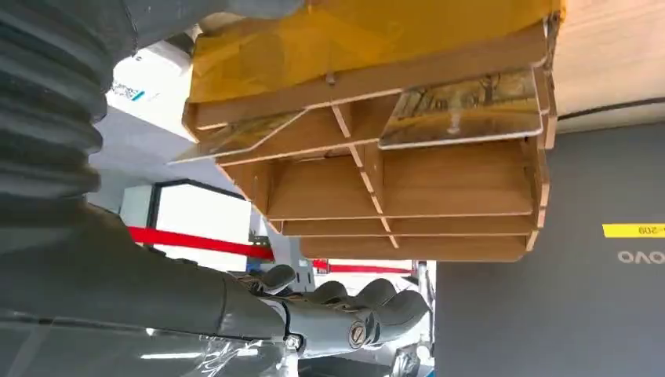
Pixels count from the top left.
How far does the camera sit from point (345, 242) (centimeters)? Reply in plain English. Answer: The range from the camera to point (345, 242) is 30.7cm.
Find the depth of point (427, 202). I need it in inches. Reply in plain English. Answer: In camera coordinates, point (427, 202) has a depth of 9.6in.
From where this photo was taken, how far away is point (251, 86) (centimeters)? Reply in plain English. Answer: In this image, the depth of point (251, 86) is roughly 19.8cm.
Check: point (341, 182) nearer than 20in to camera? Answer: yep
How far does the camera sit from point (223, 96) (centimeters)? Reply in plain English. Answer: In this image, the depth of point (223, 96) is roughly 20.5cm.
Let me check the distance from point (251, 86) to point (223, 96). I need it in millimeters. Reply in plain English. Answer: A string stretched from point (251, 86) to point (223, 96) would measure 20mm.
